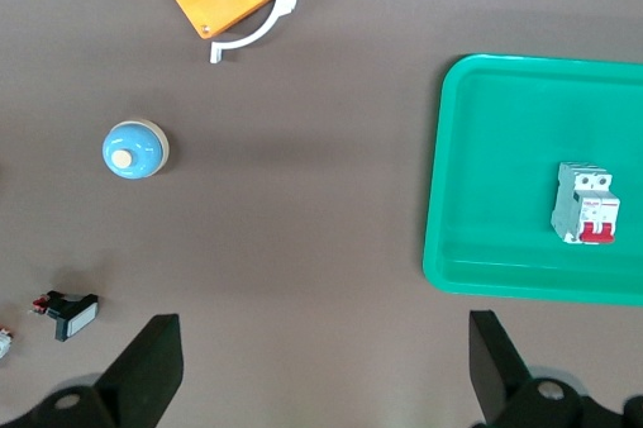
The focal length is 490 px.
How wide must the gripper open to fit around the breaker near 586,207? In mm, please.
It's about 62mm across.
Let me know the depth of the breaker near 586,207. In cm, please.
Looks like 46.9cm.
